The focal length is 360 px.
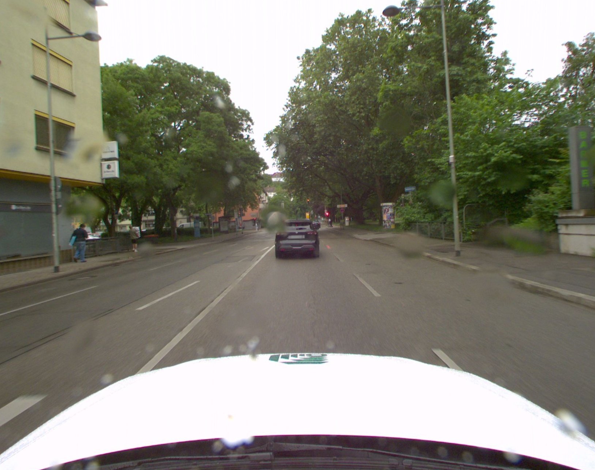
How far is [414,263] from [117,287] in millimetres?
9037

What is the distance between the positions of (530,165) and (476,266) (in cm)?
861

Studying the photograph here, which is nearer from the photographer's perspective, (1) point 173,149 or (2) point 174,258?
(2) point 174,258

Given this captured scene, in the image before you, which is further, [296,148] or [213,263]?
[296,148]

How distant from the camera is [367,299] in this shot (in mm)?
6856

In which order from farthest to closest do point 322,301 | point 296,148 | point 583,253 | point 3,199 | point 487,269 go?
point 296,148
point 3,199
point 583,253
point 487,269
point 322,301

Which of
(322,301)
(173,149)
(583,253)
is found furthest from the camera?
(173,149)

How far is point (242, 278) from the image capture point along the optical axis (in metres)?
9.62

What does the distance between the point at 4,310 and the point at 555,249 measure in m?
15.0

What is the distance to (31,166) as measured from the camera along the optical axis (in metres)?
13.7

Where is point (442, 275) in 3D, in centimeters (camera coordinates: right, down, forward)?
(376, 103, 931)

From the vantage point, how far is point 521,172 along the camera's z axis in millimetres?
15195

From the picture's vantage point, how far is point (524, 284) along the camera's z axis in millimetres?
7774

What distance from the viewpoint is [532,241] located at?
12496 millimetres

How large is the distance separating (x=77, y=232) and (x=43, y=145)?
4.03 m

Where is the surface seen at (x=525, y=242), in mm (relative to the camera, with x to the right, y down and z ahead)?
(8094, 234, 12733)

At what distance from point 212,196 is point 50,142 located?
45.7m

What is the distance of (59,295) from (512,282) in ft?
35.4

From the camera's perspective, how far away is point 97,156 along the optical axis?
1756cm

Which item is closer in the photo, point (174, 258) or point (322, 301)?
point (322, 301)

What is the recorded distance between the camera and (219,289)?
8107 millimetres

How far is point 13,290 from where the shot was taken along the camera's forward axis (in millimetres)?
10377

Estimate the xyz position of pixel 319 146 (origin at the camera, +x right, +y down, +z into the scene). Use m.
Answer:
(2.34, -9.34, 37.61)
